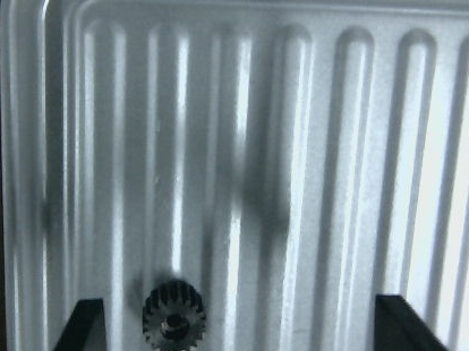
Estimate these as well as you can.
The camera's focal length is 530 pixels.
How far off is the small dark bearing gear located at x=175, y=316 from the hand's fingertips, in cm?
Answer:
2.9
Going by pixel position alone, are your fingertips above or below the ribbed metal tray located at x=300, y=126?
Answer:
Below.
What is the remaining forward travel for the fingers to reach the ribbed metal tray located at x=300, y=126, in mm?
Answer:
24
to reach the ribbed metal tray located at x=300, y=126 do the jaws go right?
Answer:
Yes.
